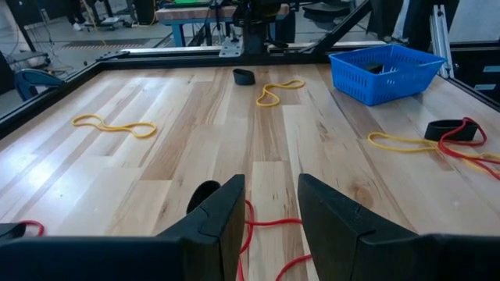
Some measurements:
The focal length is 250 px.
(1) How far forward is the blue basket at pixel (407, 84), measured from the fingertips along where the gripper points? Answer in millimetres.
Solution: ~308 mm
(2) Relative to the claw's center line in the wrist camera, how far up or down is the blue basket? Answer in millimetres.
Solution: up by 6 mm
(3) For alignment with the blue basket, what lateral step should the arm take? Answer in millimetres.
Solution: right by 235 mm
